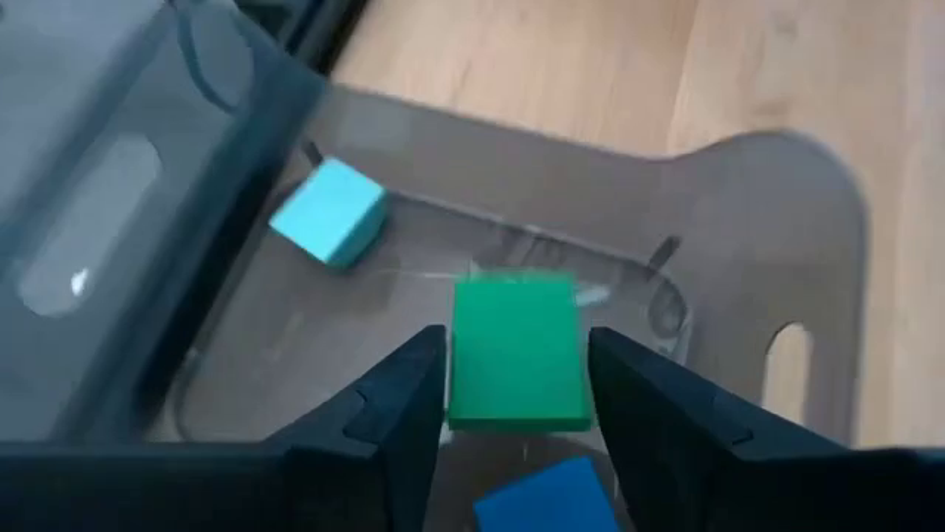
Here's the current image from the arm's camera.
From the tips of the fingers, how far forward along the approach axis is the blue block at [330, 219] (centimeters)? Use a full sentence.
For the fingertips to be even with the blue block at [330, 219], the arm must advance 8.1 centimeters.

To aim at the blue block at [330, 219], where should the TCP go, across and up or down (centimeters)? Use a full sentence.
Depth aside, aligning with the blue block at [330, 219] needs a move of 6.6 centimeters to the left and 1.2 centimeters up.

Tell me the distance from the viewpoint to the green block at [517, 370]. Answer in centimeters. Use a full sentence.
The depth of the green block at [517, 370] is 9.9 centimeters.

